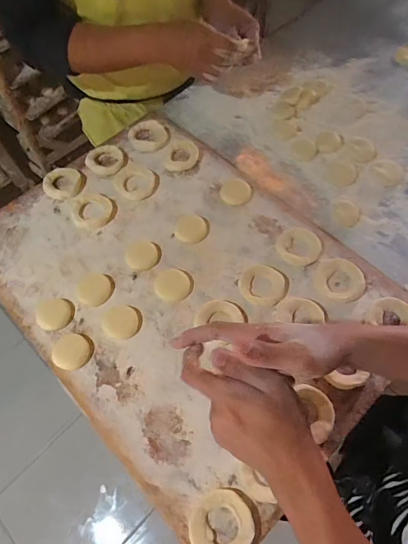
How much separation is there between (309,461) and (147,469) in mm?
214

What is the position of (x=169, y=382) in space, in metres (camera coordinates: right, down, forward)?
(-0.045, 0.144, 0.505)

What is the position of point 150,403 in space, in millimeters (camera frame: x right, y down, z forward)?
(-69, 168, 497)

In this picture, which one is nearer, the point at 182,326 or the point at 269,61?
the point at 182,326

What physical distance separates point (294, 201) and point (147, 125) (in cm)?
30.7

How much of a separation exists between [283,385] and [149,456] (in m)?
0.22

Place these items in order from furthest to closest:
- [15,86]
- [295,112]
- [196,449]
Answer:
[15,86], [295,112], [196,449]

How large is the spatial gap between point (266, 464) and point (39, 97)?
158.4 centimetres

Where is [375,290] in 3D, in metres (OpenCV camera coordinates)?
(0.248, 0.026, 0.562)

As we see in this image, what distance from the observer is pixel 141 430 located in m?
0.48

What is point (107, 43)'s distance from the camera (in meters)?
0.65

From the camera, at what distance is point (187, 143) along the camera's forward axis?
28.12 inches

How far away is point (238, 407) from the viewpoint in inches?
13.04

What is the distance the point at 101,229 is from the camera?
24.86 inches

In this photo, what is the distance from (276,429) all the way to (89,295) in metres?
0.34

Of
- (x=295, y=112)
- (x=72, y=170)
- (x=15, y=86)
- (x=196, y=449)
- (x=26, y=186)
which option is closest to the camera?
(x=196, y=449)

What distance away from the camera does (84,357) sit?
1.731ft

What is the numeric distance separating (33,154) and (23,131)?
4.58 inches

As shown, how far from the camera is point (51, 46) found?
0.71 meters

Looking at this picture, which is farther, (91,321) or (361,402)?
(91,321)

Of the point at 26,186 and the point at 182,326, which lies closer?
the point at 182,326

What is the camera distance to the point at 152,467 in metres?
0.46

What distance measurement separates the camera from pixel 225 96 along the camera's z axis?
2.640ft
